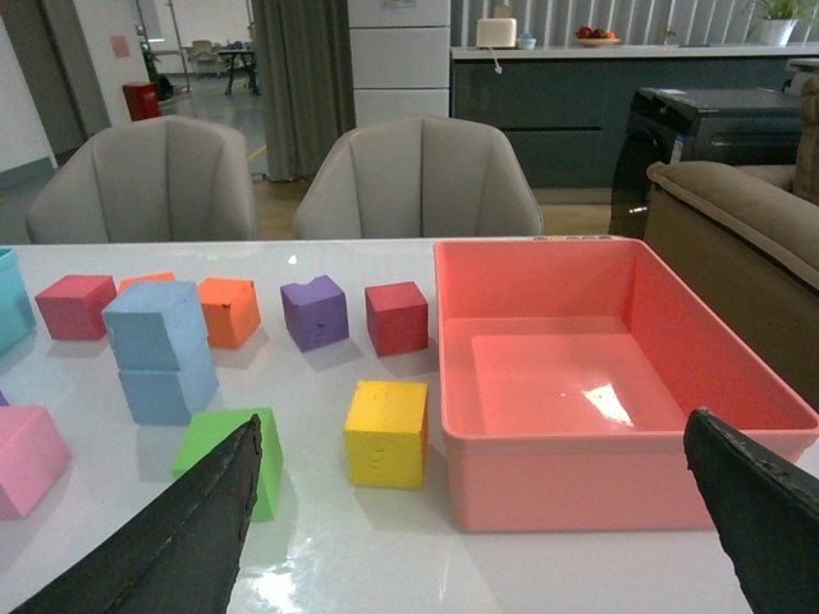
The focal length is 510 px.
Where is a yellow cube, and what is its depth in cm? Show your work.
Location: (385, 429)
Edge pixels: (383, 485), (388, 382)
Span in the image = √((388 - 383)² + (485 - 382)²) = 103 px
Real span ≈ 8.4 cm
Distance = focal length · real span / span in the image = 510 · 8.4 / 103 = 41.6 cm
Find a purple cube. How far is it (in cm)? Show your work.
Location: (316, 303)
Edge pixels: (308, 283), (324, 344)
Span in the image = √((324 - 308)² + (344 - 283)²) = 63 px
Real span ≈ 7.3 cm
Distance = focal length · real span / span in the image = 510 · 7.3 / 63 = 59.1 cm
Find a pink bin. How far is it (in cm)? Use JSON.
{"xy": [581, 354], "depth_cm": 57.4}
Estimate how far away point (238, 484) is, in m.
0.088
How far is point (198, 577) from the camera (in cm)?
7.6
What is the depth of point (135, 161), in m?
1.044
